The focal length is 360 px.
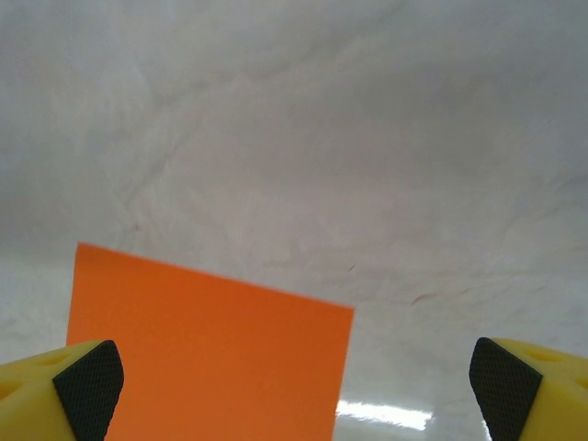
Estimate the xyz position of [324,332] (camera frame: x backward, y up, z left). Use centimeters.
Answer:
(-19.2, -5.9, -1.9)

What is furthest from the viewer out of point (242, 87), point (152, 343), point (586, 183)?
point (152, 343)

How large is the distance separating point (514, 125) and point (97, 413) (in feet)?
0.625

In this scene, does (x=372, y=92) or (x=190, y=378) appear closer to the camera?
(x=372, y=92)

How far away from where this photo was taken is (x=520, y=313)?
16.4 cm

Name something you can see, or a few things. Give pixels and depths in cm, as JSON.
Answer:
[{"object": "sheet", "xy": [207, 354], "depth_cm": 21.5}]

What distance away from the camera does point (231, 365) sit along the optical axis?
0.210 meters

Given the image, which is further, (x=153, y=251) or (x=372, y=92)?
(x=153, y=251)

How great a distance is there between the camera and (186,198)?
21.8cm

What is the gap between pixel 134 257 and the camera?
0.756 feet

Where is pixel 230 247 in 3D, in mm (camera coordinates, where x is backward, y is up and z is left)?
(-209, -15, 34)

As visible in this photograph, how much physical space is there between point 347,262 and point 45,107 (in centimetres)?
23.6

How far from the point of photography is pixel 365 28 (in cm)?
18.4

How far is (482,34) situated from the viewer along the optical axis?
6.60 inches

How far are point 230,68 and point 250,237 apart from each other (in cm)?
9.9

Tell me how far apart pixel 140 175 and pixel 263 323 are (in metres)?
0.121

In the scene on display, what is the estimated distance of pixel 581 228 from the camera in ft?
0.514

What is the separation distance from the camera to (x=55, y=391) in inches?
2.74
